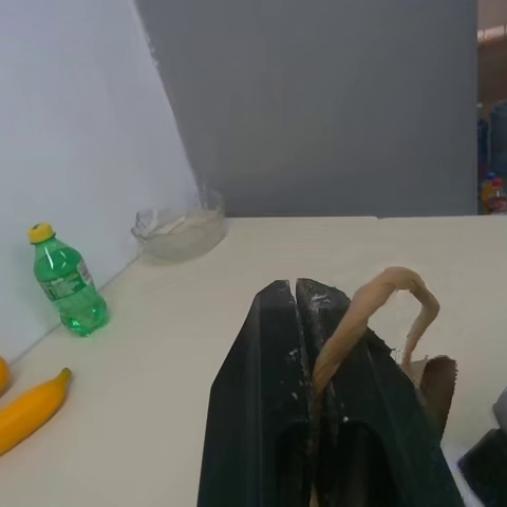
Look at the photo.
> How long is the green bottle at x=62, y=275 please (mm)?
~166 mm
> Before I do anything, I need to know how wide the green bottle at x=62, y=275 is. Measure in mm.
~60 mm
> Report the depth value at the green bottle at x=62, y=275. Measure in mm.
~542 mm
